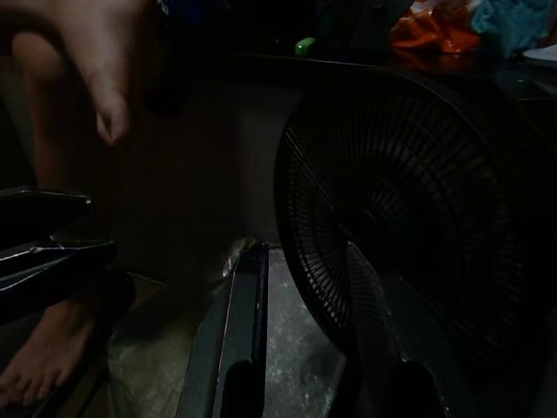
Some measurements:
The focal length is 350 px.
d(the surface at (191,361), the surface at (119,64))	12.1 inches
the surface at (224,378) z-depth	2.6 inches
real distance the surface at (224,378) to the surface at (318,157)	13.4 inches
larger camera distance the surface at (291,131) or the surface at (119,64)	The surface at (291,131)
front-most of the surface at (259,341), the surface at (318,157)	The surface at (259,341)
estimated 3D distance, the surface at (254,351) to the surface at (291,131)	14.1 inches
